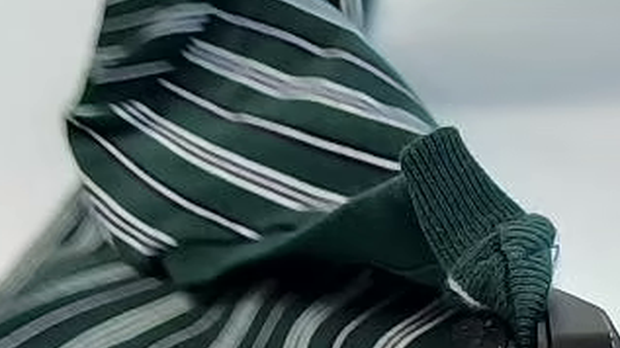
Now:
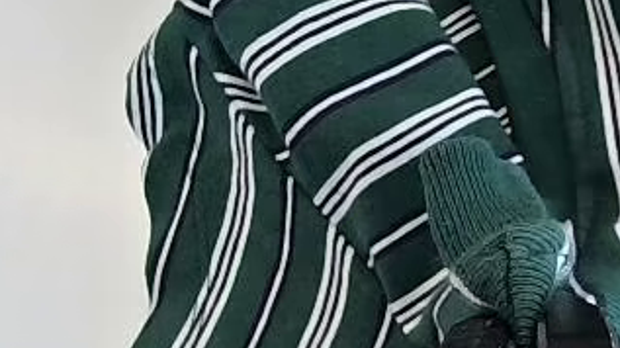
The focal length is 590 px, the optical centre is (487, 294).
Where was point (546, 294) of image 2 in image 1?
on the gripper
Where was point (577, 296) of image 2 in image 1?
on the gripper
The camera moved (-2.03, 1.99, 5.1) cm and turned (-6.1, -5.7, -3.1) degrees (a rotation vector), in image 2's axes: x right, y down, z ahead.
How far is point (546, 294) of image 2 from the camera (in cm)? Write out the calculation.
In image 1: it moves with the camera, so can't triangulate
Estimated depth ≈ 8.6 cm
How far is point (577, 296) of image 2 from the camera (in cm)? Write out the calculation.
In image 1: it moves with the camera, so can't triangulate
Estimated depth ≈ 8.7 cm
